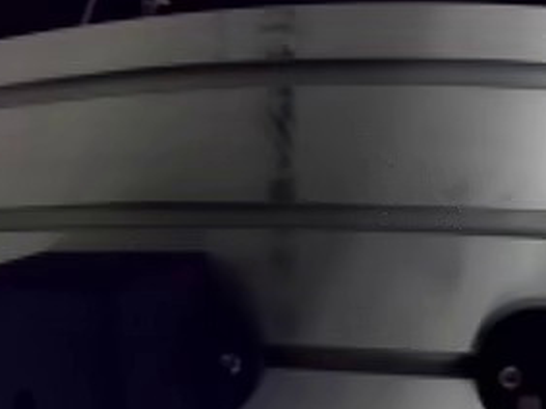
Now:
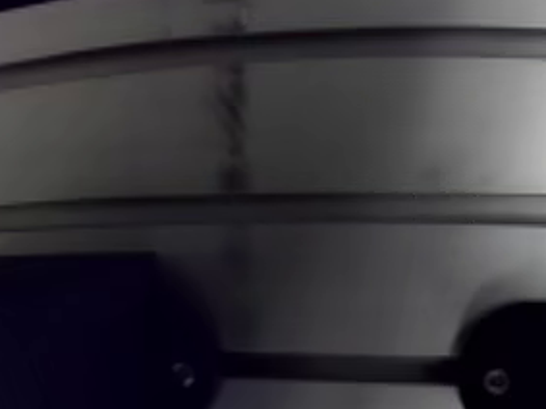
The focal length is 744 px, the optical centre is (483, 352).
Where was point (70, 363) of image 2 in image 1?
[134, 349]
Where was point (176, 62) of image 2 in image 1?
[229, 82]
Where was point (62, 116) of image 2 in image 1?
[123, 127]
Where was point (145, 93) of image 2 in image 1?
[201, 110]
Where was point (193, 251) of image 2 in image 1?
[242, 253]
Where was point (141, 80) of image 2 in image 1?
[197, 97]
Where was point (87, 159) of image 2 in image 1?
[146, 167]
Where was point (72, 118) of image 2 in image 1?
[132, 129]
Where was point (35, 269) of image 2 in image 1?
[98, 264]
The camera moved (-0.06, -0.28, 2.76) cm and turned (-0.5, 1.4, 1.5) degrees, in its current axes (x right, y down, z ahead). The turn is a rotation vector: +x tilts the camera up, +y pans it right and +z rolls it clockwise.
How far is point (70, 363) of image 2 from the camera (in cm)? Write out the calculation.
In image 1: (134, 349)
Lens distortion: too large to triangulate
Estimated depth ≈ 16.9 cm
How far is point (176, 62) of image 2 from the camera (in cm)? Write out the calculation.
In image 1: (229, 82)
Lens distortion: too large to triangulate
Estimated depth ≈ 20.8 cm
